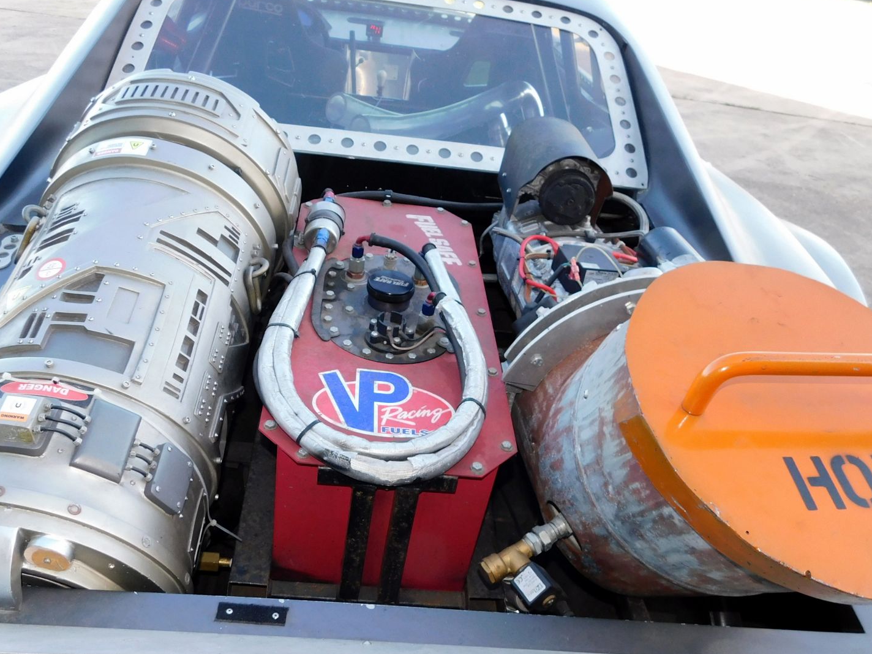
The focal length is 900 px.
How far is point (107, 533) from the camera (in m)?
1.05
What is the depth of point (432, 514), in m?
1.27
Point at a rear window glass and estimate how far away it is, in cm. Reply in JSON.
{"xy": [387, 65], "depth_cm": 231.0}
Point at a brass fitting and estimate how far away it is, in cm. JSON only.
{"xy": [523, 550], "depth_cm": 118.9}
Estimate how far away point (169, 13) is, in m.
2.04
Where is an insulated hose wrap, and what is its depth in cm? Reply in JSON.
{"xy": [354, 446], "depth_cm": 115.6}
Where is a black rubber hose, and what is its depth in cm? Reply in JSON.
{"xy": [421, 201], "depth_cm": 193.5}
